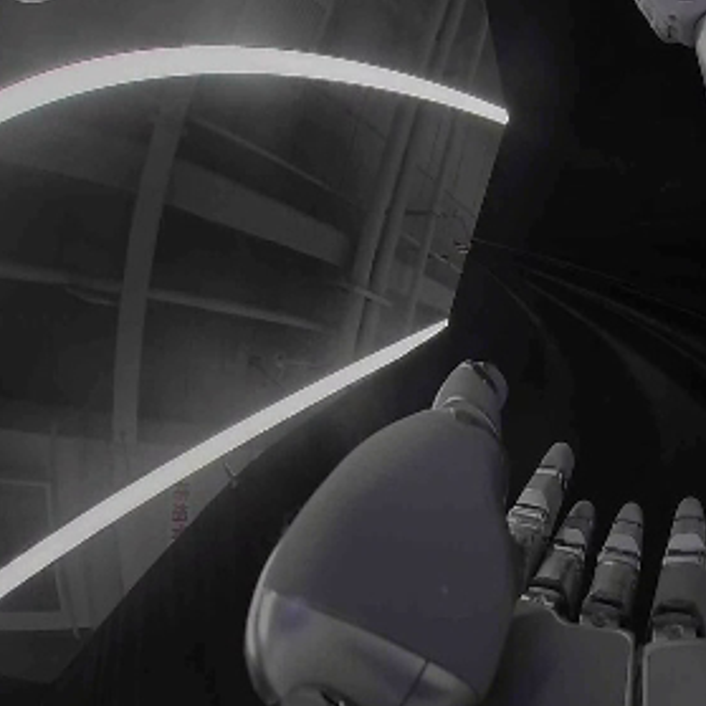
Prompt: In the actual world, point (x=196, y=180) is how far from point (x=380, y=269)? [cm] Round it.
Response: roughly 155cm

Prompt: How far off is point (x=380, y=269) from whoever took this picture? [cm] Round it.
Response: 291cm, roughly.

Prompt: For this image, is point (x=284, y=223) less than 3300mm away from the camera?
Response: yes

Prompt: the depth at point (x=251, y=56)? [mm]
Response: 1279mm.

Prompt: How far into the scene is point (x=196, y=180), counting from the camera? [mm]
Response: Roughly 1991mm.

